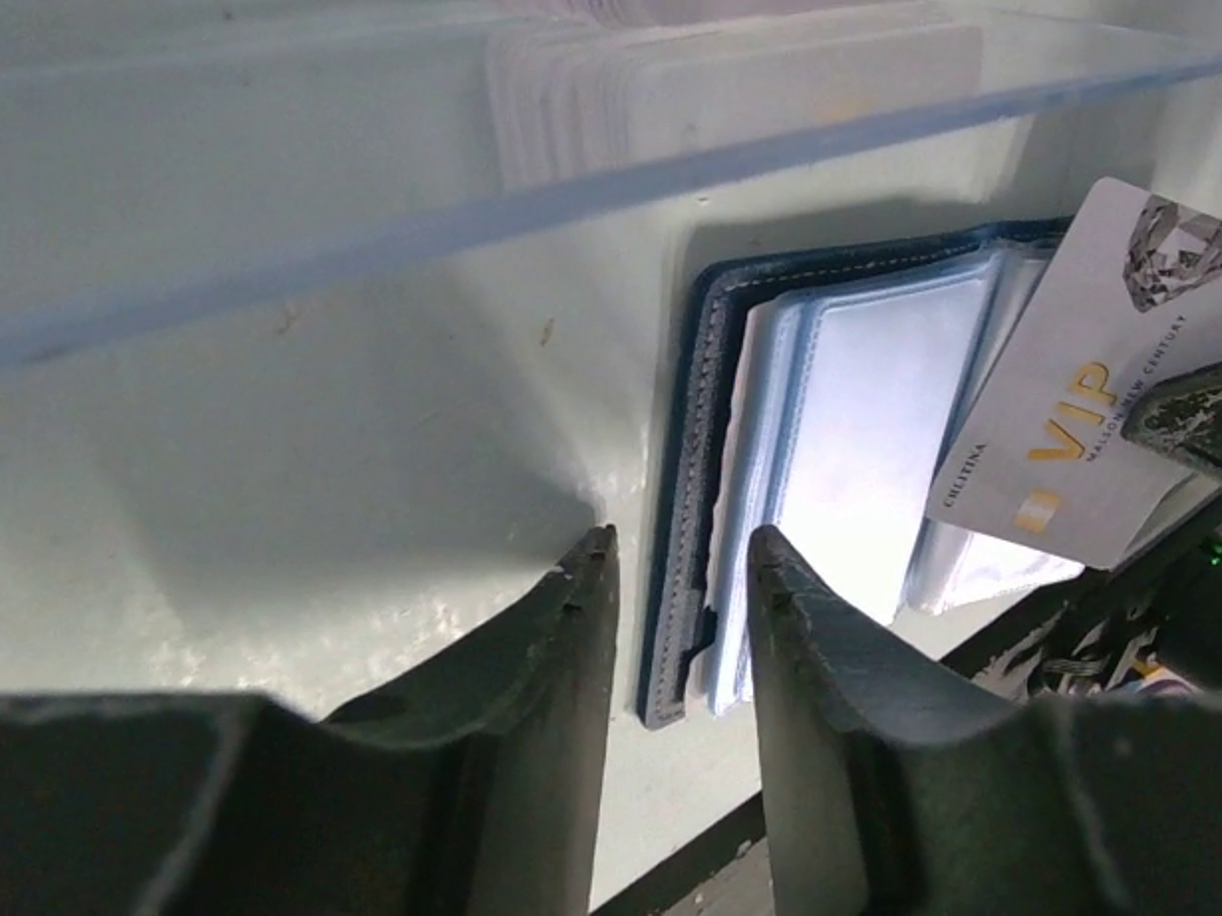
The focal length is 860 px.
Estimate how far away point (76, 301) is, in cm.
8.6
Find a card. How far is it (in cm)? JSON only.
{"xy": [1173, 291], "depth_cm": 18.0}
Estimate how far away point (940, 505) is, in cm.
20.7
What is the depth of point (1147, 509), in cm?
20.5
